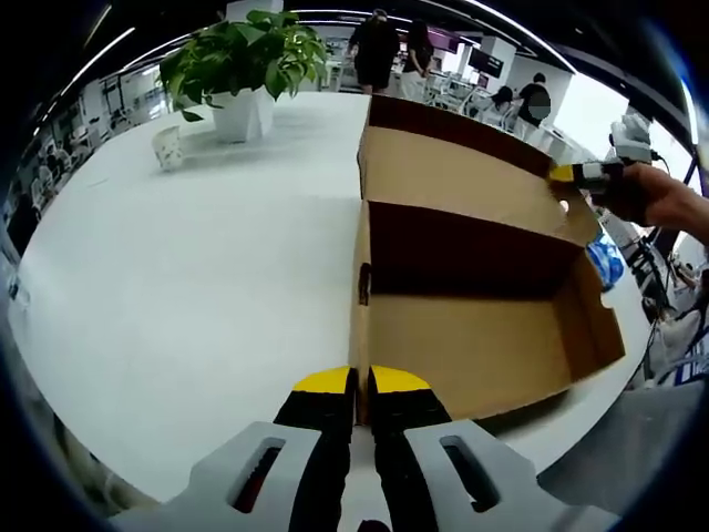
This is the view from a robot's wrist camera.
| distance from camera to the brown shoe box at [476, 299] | 21.4 cm |
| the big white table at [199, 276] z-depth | 21.1 cm |
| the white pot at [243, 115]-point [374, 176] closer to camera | point [374, 176] |
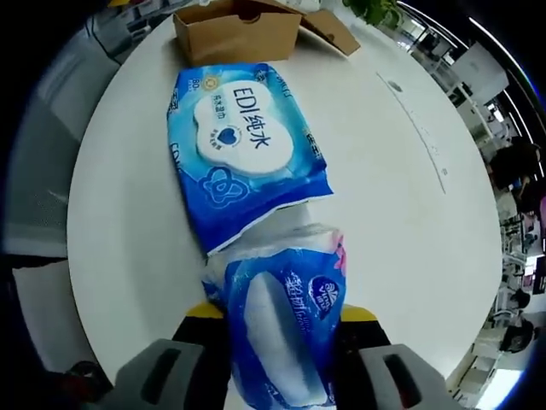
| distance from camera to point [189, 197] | 10.9 cm |
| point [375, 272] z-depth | 15.7 cm |
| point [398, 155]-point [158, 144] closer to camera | point [158, 144] |
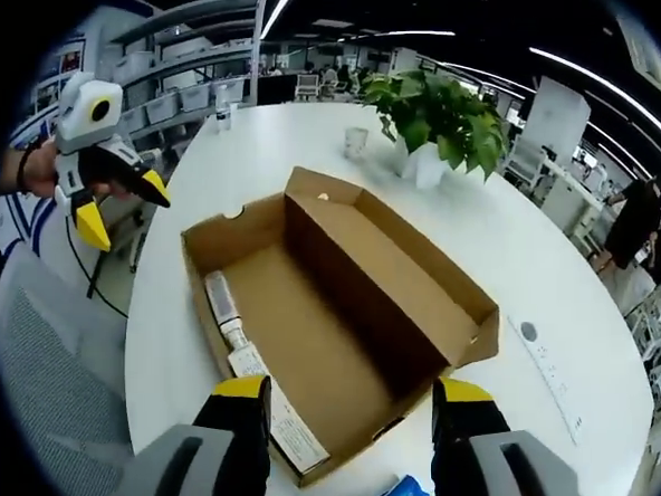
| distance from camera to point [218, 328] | 23.2 cm |
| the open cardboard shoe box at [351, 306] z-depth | 27.1 cm |
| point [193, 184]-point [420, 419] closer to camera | point [420, 419] |
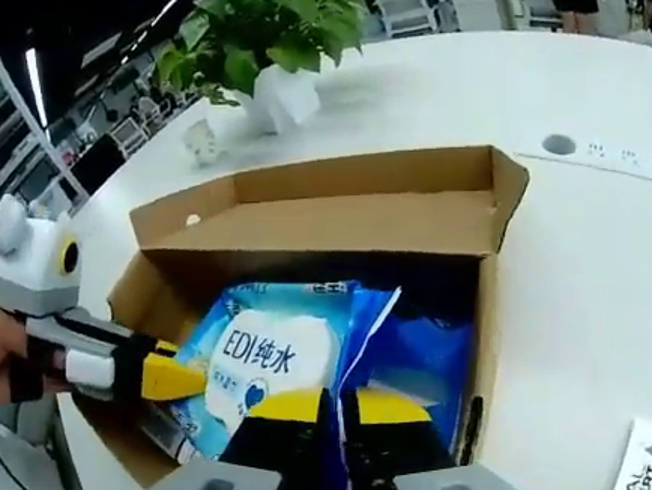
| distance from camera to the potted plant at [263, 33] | 41.3 cm |
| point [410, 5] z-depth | 225.3 cm |
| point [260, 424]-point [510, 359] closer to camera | point [260, 424] |
